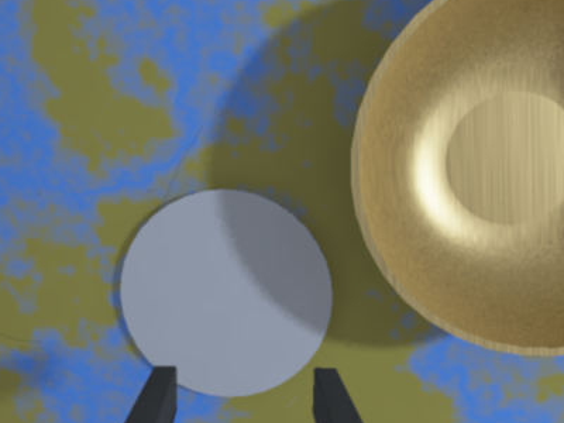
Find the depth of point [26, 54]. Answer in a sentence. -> It's 25.6 cm away.
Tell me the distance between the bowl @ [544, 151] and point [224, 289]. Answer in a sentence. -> They're about 14.6 cm apart.
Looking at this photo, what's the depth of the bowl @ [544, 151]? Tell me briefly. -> 24.6 cm.
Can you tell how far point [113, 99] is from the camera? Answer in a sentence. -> I'd say 25.7 cm.
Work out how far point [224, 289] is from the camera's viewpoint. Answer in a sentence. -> I'd estimate 26.0 cm.
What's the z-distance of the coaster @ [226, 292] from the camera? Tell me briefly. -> 26.0 cm.
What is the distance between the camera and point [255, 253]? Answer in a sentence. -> I'd estimate 25.7 cm.
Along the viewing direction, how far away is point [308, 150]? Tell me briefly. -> Looks like 25.5 cm.
